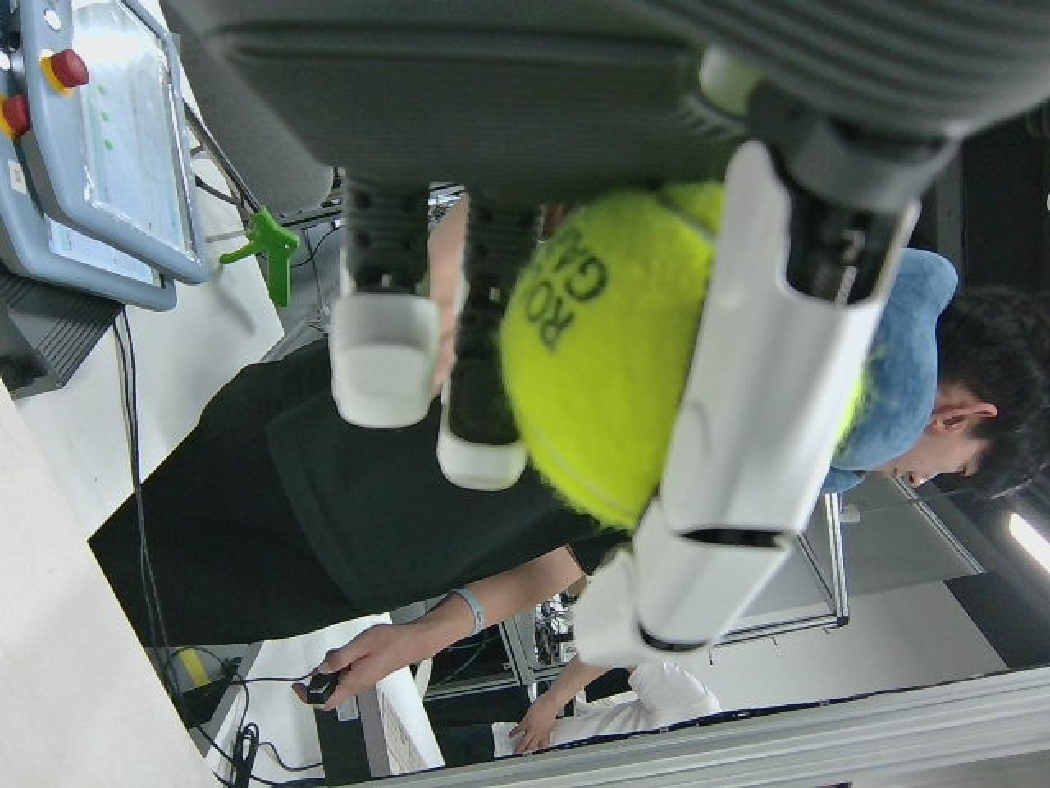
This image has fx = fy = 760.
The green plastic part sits one thousand forty-two millimetres from the camera.
